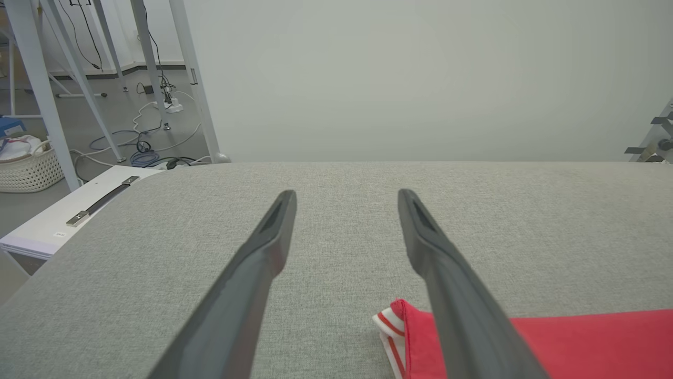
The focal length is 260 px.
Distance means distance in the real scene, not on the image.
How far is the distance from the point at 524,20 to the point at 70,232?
1.067 m

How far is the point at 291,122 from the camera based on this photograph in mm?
629

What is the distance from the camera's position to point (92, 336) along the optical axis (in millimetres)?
193

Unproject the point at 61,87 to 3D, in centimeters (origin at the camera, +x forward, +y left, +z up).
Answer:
(196.1, 222.2, 75.5)

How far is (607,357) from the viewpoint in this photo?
16.9 centimetres

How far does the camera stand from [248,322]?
0.064 m

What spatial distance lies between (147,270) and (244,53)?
0.466 meters

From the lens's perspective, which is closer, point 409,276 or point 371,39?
point 409,276

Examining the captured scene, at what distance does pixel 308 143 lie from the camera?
0.663 meters

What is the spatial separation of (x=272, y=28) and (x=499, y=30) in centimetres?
46.5

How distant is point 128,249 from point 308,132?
452 millimetres

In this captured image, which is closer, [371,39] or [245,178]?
[245,178]

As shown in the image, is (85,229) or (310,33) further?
(310,33)

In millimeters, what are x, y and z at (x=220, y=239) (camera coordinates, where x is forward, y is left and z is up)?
(274, 124, -64)

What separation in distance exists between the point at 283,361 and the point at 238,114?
0.561 m

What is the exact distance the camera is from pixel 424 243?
0.079 metres

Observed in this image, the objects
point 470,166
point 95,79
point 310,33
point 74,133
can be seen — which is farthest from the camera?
point 95,79

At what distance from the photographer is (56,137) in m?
0.775

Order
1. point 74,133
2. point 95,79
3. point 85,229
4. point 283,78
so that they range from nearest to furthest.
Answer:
point 85,229 → point 283,78 → point 74,133 → point 95,79

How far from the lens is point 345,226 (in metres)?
0.288

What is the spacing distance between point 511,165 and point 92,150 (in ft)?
5.514

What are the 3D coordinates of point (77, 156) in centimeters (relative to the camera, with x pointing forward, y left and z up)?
(117.6, 123.6, 11.5)

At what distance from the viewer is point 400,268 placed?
0.242m
